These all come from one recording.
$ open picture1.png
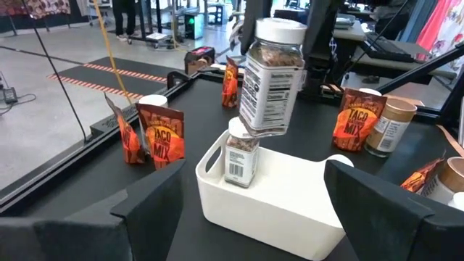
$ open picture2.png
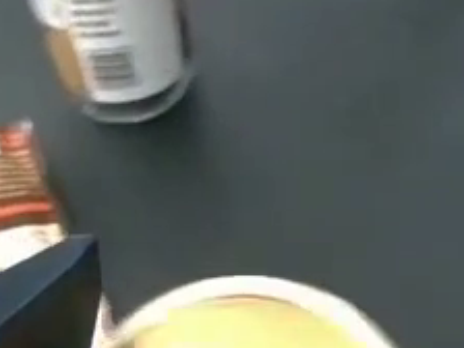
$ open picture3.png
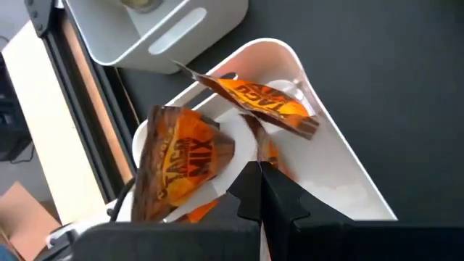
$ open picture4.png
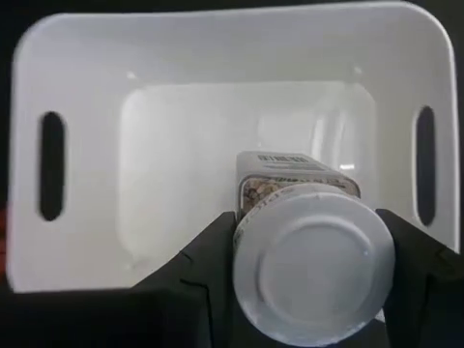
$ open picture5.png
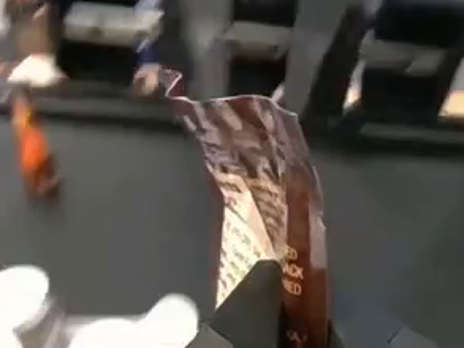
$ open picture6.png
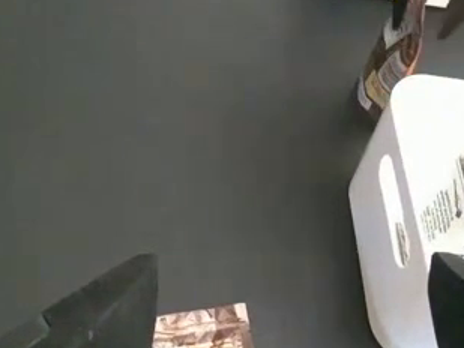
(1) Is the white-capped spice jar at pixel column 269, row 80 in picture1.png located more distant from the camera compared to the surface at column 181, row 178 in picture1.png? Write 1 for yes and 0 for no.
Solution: 1
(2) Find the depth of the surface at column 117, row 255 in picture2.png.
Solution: 0.25 meters
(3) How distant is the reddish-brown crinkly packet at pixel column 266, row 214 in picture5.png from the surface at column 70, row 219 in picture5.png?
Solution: 0.49 meters
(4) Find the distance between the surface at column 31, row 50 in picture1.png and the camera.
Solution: 3.76 meters
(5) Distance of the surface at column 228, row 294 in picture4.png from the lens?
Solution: 0.08 meters
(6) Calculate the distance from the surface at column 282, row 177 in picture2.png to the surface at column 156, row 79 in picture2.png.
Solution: 0.06 meters
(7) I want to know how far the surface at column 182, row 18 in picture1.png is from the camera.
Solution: 4.85 meters
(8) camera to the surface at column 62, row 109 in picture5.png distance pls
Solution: 0.72 meters
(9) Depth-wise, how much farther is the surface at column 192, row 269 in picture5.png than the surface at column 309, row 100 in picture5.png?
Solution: 0.32 meters
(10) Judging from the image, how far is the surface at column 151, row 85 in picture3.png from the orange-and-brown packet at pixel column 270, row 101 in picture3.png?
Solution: 0.17 meters
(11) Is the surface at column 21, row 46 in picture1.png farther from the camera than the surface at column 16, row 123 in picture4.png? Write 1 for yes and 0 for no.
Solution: 1
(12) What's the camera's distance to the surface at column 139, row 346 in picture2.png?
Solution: 0.12 meters
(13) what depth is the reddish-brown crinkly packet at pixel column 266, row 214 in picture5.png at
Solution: 0.11 meters
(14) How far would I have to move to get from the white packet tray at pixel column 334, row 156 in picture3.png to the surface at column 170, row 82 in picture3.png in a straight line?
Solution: 0.19 meters
